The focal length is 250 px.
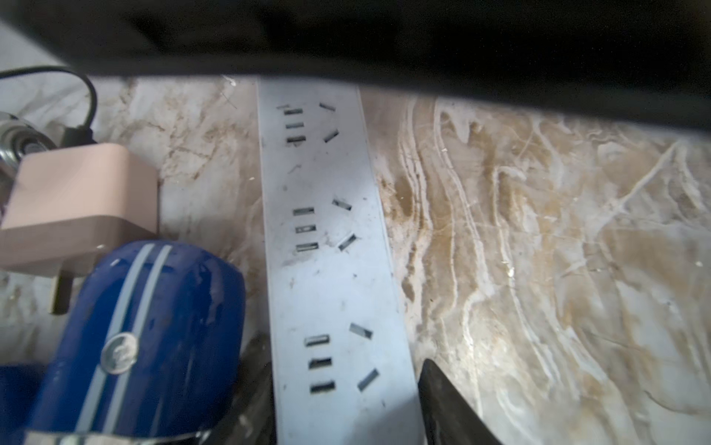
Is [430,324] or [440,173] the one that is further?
[440,173]

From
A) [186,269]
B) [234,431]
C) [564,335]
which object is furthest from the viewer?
[564,335]

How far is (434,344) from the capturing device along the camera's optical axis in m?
0.10

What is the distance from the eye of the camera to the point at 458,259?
0.377 feet

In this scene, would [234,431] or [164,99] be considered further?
[164,99]

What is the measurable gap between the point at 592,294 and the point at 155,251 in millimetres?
178

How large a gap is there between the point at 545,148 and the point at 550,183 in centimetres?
1.9

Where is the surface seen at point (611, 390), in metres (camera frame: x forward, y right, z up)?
(0.101, 0.106, -0.060)

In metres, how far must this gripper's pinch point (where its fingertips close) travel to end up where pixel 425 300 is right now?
0.04

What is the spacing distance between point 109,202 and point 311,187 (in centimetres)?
7.5

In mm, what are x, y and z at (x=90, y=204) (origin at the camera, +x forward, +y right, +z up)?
(91, -95, 9)

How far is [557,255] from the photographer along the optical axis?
11.6cm

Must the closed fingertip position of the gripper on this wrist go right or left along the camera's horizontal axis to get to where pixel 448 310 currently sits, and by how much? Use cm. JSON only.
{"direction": "right", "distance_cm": 4.2}

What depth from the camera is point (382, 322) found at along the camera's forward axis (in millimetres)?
83

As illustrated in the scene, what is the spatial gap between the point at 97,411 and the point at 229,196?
82mm

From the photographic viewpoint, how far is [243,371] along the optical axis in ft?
0.33

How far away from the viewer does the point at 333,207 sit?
92 millimetres

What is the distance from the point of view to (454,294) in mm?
110

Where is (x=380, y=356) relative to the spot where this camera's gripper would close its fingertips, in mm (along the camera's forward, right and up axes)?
(-15, 9, 13)

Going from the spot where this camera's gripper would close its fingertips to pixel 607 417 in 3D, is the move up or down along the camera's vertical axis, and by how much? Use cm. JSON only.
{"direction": "down", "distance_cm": 1.8}

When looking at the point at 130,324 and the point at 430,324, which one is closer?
the point at 130,324

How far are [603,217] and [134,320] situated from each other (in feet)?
0.65

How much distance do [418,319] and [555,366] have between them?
0.192 feet

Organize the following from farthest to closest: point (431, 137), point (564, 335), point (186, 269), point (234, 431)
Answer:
point (431, 137)
point (564, 335)
point (186, 269)
point (234, 431)

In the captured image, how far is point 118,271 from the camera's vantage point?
80mm

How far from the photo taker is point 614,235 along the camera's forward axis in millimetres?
120

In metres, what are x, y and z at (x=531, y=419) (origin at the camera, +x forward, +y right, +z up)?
(0.098, 0.071, -0.069)
